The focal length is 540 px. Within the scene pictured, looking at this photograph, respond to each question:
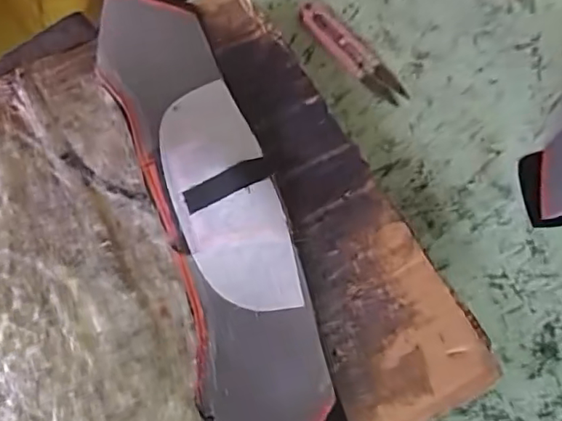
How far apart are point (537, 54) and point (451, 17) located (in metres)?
0.068

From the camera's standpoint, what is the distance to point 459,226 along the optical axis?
0.379 m

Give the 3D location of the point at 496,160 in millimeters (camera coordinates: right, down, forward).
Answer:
(148, -34, 398)

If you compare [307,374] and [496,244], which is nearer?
[307,374]

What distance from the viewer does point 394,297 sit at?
325mm

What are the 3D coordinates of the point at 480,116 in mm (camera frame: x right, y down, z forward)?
(140, -66, 407)

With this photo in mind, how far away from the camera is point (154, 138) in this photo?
12.55 inches

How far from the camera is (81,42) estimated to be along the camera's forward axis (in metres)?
0.368

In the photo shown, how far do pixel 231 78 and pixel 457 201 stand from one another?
174mm

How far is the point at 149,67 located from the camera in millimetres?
354

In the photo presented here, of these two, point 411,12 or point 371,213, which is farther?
point 411,12

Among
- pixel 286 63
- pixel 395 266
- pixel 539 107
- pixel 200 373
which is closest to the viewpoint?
pixel 200 373

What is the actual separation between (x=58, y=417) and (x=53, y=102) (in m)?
0.196

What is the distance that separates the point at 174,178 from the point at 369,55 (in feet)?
0.625

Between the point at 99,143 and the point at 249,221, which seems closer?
the point at 249,221

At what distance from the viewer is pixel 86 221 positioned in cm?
31.5

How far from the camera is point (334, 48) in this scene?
1.341 feet

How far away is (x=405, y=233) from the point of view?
0.338 metres

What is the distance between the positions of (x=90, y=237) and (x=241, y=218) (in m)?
0.093

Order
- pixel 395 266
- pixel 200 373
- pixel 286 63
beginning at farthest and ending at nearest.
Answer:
1. pixel 286 63
2. pixel 395 266
3. pixel 200 373

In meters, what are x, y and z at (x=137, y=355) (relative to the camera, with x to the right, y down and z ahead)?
(-0.081, 0.082, 0.295)

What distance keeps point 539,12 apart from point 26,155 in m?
0.390

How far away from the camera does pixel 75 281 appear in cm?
30.4
